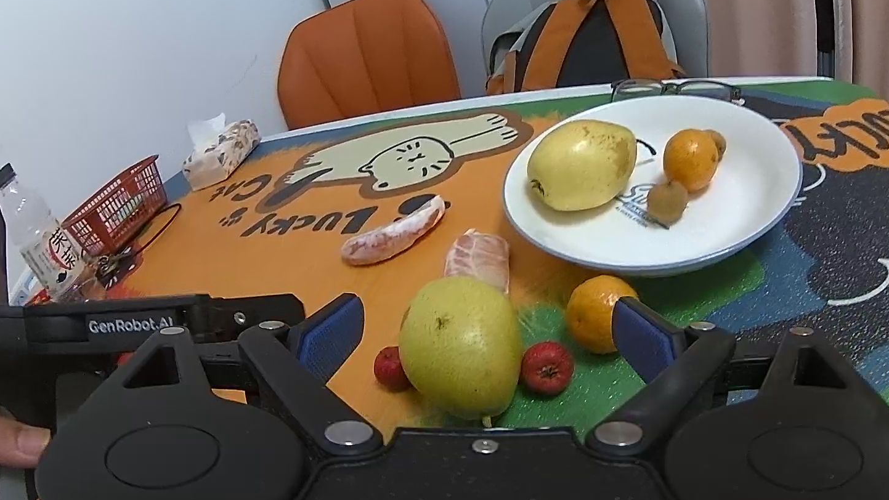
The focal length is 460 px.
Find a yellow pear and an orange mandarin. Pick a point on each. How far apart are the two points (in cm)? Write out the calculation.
Yellow pear: at (579, 165), depth ≈ 29.1 cm
Orange mandarin: at (691, 156), depth ≈ 28.6 cm
Difference across the image ≈ 7.8 cm
Depth difference = 29.1 − 28.6 = 0.5 cm
Distance = √(difference across the image² + depth difference²) = √(7.8² + 0.5²) = 7.8 cm
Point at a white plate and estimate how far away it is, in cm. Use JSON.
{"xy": [748, 178], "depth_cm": 28.5}
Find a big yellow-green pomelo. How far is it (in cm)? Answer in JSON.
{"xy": [463, 348], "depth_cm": 19.4}
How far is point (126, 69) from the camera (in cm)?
72.8
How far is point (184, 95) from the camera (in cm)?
86.9
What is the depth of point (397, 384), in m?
0.239
